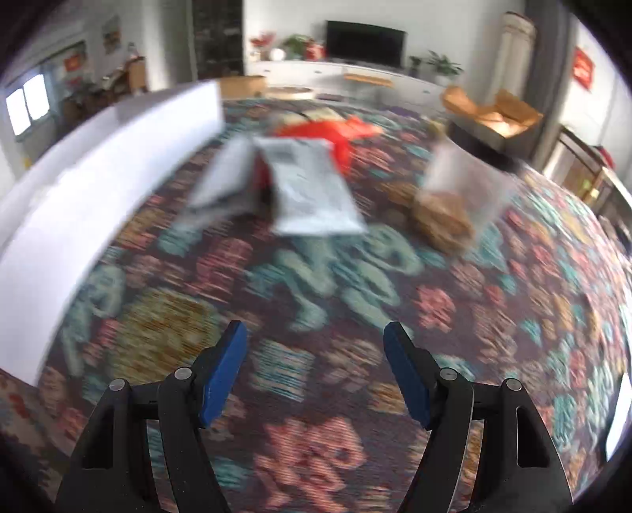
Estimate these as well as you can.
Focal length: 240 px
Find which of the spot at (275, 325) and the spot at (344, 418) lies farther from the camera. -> The farther one is the spot at (275, 325).
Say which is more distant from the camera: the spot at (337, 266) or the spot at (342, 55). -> That would be the spot at (342, 55).
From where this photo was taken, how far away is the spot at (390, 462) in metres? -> Somewhere near 0.107 metres.
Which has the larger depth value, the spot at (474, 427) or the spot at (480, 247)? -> My answer is the spot at (480, 247).
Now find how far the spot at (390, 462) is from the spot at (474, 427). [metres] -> They're about 0.069 metres apart.
